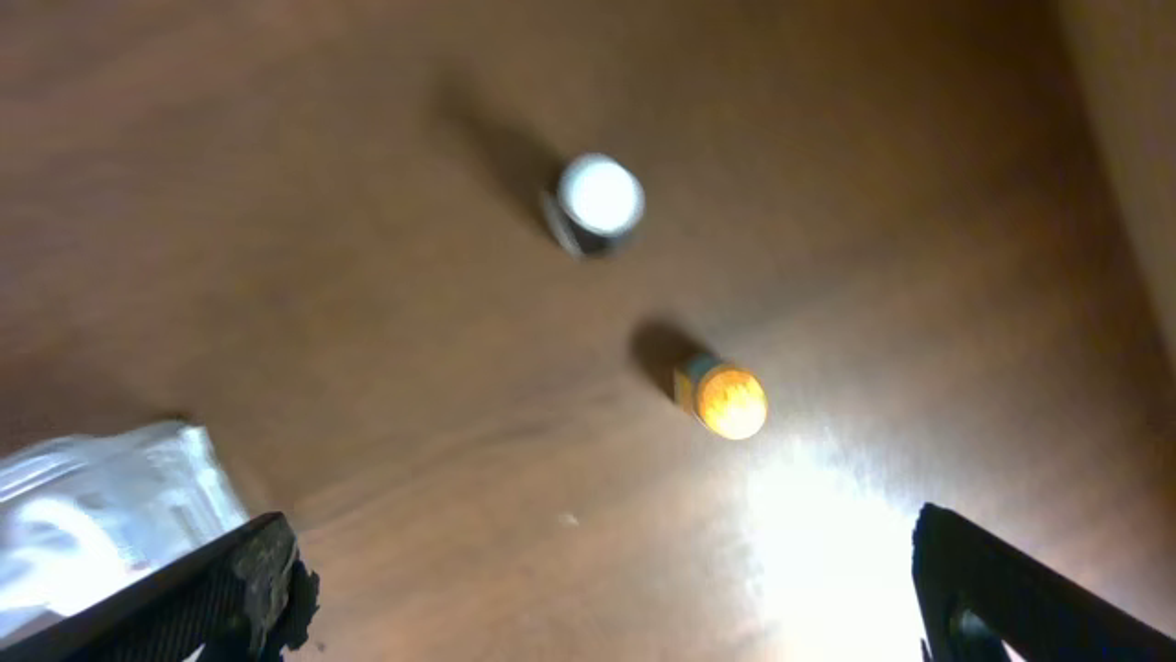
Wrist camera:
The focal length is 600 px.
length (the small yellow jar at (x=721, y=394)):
60 millimetres
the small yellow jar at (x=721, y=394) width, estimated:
38 millimetres
